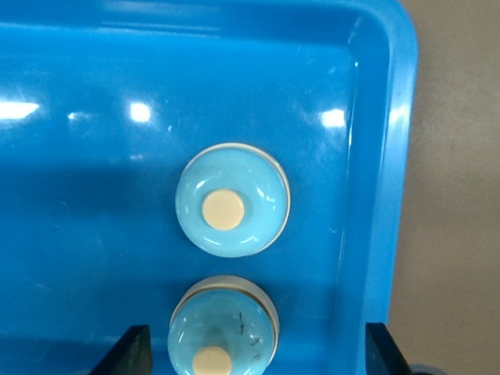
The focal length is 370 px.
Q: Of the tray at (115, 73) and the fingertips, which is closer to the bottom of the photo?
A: the fingertips
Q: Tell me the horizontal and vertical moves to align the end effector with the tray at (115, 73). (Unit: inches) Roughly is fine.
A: left by 3, then up by 5
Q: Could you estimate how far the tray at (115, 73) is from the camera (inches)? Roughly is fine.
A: 8
